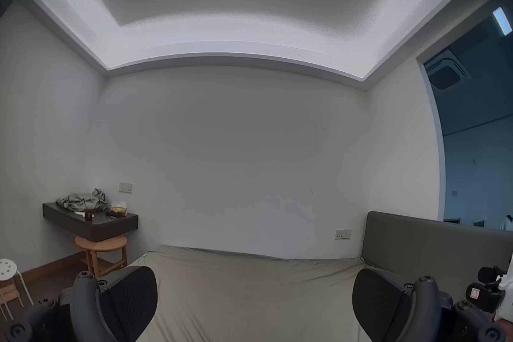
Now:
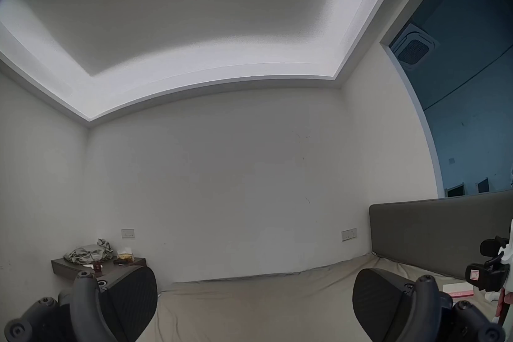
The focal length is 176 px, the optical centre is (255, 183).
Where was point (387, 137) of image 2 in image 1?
[401, 150]
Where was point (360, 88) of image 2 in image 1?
[386, 96]
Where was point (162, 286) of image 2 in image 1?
[149, 245]
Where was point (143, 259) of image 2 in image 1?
[136, 216]
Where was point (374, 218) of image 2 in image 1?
[371, 224]
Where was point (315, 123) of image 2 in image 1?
[335, 119]
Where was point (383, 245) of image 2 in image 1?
[373, 253]
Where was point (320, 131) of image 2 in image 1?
[338, 127]
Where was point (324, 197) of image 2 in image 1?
[327, 192]
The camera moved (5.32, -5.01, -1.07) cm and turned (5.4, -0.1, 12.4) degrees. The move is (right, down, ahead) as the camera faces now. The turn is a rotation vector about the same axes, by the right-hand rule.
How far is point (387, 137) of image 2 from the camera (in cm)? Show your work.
Same point in image 1: (401, 150)
Lens distortion: too large to triangulate
Estimated depth ≈ 119.1 cm
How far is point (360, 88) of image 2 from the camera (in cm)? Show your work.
Same point in image 1: (386, 96)
Lens distortion: too large to triangulate
Estimated depth ≈ 138.1 cm
